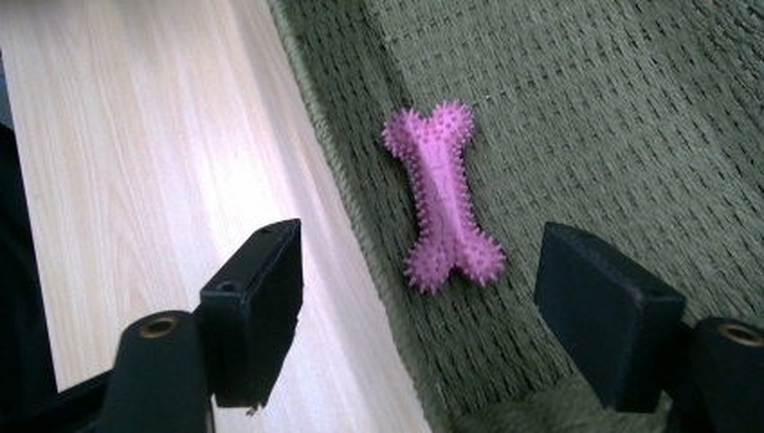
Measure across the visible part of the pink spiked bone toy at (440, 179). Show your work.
Physical size ≈ 9.1 cm
Edges: (430, 120), (455, 266)
Apparent size = sqrt((455 - 430)^2 + (266 - 120)^2) = 148 px
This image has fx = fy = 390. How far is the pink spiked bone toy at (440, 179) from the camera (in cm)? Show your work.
Depth = focal length * physical size / apparent size = 390 * 9.1 / 148 = 24.0 cm
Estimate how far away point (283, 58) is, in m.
0.306
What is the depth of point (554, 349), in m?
0.234
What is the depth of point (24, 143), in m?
0.321
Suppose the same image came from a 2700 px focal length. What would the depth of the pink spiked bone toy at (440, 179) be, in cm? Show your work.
Depth = focal length * physical size / apparent size = 2700 * 9.1 / 148 = 166.0 cm
